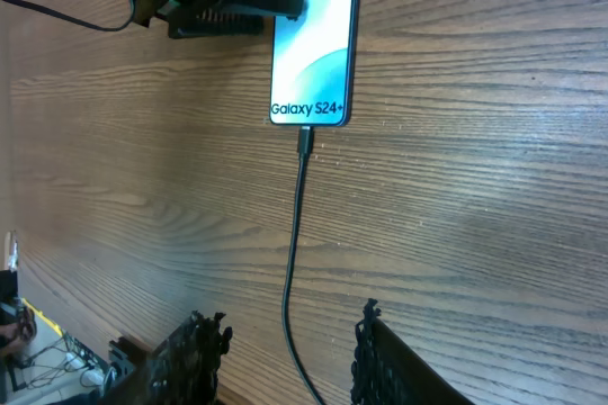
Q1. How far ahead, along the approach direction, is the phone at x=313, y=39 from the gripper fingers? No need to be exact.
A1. ~24 cm

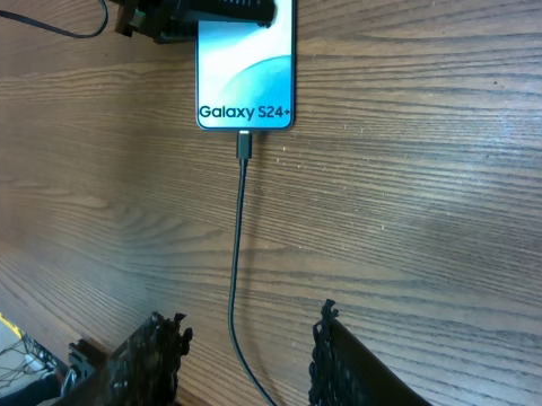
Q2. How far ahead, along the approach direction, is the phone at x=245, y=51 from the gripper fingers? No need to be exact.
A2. ~24 cm

